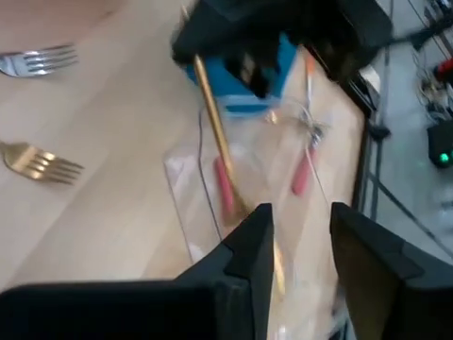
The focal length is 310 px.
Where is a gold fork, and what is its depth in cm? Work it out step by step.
Location: (38, 164)
Edge pixels: (16, 171), (27, 143)
Span in pixels = sqrt((27 - 16)^2 + (171 - 143)^2) = 30 px
Physical span ≈ 2.6 cm
Depth = focal length * physical span / span in pixels = 310 * 2.6 / 30 = 26.9 cm
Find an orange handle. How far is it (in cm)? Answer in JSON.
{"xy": [304, 168], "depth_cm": 52.0}
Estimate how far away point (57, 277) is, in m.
0.261
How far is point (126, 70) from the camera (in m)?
0.359
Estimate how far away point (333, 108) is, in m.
0.646
